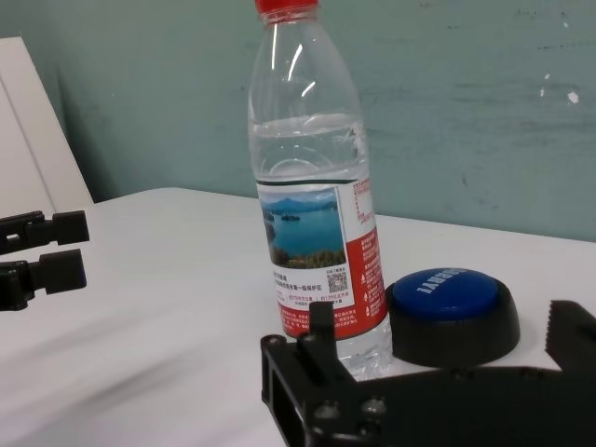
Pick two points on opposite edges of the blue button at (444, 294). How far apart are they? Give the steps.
Physical size ≈ 6.2 cm
Edges: (393, 294), (496, 294)
Size in the image = 496 - 393 = 103 px
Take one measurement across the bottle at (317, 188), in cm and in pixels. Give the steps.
Physical size ≈ 5.8 cm
Edges: (259, 195), (368, 182)
Size in the image = √((368 - 259)² + (195 - 182)²) = 110 px
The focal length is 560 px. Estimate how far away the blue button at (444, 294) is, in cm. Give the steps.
Depth = focal length × physical size / size in the image = 560 × 6.2 / 103 = 33.7 cm
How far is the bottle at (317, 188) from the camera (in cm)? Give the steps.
Depth = focal length × physical size / size in the image = 560 × 5.8 / 110 = 29.5 cm
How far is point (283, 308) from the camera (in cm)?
31.7
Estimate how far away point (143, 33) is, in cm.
94.3
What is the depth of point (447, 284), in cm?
35.5
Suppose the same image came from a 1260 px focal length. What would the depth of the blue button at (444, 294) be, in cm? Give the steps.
Depth = focal length × physical size / size in the image = 1260 × 6.2 / 103 = 75.8 cm
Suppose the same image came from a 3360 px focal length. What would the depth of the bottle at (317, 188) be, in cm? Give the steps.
Depth = focal length × physical size / size in the image = 3360 × 5.8 / 110 = 177.2 cm
